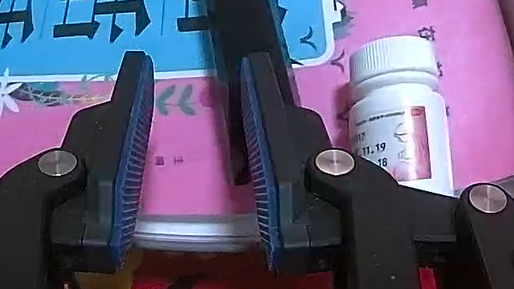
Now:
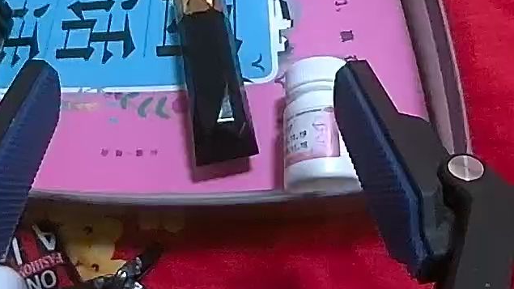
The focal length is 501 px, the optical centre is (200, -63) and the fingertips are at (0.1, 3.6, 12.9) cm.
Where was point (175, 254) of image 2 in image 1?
[211, 285]
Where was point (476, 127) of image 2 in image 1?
out of view
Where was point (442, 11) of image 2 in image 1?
out of view
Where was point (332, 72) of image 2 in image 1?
[414, 58]
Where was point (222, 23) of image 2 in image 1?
out of view
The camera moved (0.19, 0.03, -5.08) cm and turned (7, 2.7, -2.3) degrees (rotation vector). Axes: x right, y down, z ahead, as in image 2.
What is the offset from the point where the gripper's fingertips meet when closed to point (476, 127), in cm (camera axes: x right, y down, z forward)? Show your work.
In image 1: out of view, so can't triangulate
Estimated depth ≈ 16.3 cm
Right of the camera ≈ 10.7 cm
Down from the camera ≈ 7.4 cm
Offset = (right, down, depth) − fingertips = (10.7, 7.4, 16.3) − (0.1, 3.6, 12.9) = (10.6, 3.8, 3.4) cm
Would the fingertips close on that exact spot? no
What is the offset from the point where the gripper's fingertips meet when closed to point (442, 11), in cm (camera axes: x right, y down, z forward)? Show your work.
In image 1: out of view, so can't triangulate
Estimated depth ≈ 16.9 cm
Right of the camera ≈ 9.0 cm
Down from the camera ≈ 2.7 cm
Offset = (right, down, depth) − fingertips = (9.0, 2.7, 16.9) − (0.1, 3.6, 12.9) = (8.9, -0.9, 4.0) cm
Would the fingertips close on that exact spot? no
